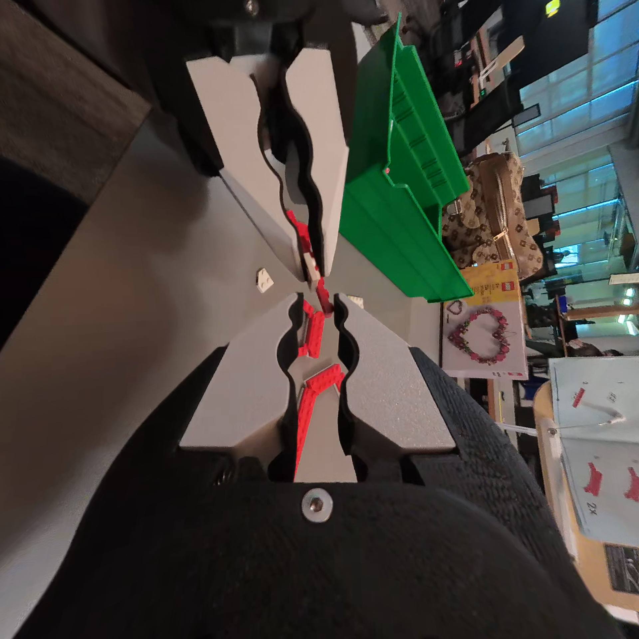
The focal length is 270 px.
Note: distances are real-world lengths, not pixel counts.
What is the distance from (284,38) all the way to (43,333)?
0.18 m

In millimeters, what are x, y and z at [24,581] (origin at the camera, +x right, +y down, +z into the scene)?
(-130, 116, 118)

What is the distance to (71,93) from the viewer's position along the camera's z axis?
794 mm

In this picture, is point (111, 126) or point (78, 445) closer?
point (78, 445)

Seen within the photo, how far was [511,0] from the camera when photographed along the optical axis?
3554 millimetres

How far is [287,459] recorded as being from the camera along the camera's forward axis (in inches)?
8.86

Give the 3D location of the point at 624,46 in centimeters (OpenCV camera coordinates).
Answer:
(516.7, -462.1, 453.6)

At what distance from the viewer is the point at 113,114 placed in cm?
86.8

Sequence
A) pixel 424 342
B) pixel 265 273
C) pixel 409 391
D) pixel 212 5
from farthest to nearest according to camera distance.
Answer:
pixel 424 342, pixel 265 273, pixel 212 5, pixel 409 391

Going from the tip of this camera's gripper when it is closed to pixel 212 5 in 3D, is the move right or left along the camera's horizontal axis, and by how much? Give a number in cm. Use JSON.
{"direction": "left", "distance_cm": 4.1}

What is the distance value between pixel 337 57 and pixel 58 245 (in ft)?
0.90

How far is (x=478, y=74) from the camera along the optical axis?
2.71 m

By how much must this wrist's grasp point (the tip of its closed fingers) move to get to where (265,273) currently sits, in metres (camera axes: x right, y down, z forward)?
(-0.047, -0.027, 0.080)

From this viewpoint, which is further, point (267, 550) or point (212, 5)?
point (212, 5)

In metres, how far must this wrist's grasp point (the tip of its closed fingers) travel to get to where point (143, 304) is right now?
0.11

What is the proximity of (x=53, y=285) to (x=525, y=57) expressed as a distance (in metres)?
6.25

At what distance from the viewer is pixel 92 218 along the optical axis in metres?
0.15

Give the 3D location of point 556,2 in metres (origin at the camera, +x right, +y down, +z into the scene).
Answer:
(3.018, -4.045, 3.417)

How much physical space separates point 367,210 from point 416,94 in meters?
0.20

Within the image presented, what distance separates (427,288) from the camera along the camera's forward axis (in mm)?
418

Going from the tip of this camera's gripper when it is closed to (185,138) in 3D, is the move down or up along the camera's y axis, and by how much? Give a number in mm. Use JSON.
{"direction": "up", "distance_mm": 78}

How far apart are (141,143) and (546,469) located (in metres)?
0.65

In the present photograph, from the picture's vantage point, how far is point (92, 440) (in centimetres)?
14.0

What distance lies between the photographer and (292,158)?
15.6cm

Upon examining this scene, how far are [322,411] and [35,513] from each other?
0.20 metres

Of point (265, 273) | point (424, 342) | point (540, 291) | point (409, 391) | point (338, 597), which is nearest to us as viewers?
point (338, 597)
